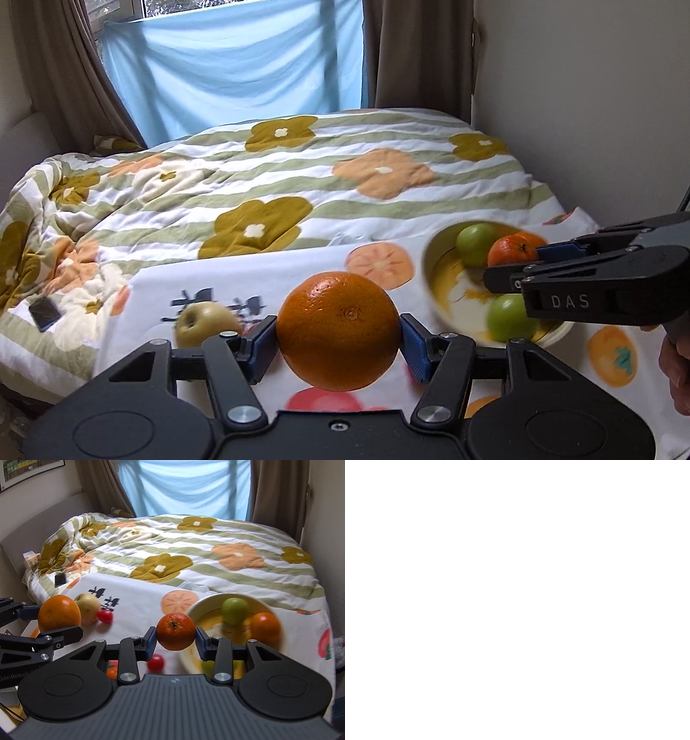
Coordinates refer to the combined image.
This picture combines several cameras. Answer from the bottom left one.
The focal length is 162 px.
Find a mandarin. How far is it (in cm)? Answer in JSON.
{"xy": [175, 634], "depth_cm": 12.1}
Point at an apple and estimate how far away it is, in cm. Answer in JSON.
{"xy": [88, 608], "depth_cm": 30.8}
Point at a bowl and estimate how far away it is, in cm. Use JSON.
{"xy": [194, 611], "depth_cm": 30.2}
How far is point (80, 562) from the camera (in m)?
0.927
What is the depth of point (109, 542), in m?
1.073
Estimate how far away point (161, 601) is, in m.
0.368
